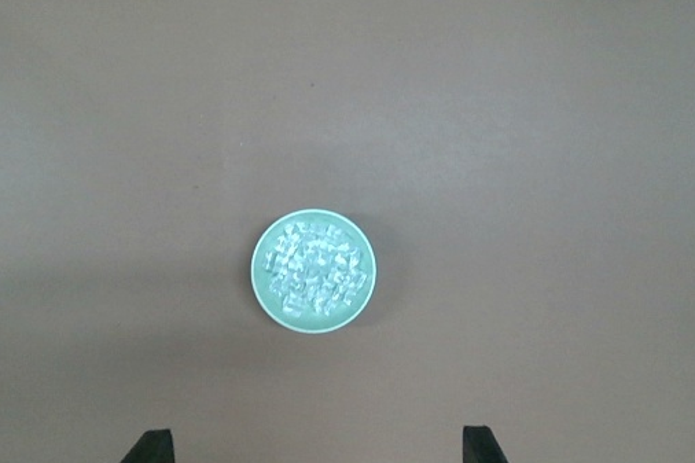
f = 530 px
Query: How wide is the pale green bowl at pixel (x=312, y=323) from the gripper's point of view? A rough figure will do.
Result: 14 cm
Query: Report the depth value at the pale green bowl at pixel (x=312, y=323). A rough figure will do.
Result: 60 cm
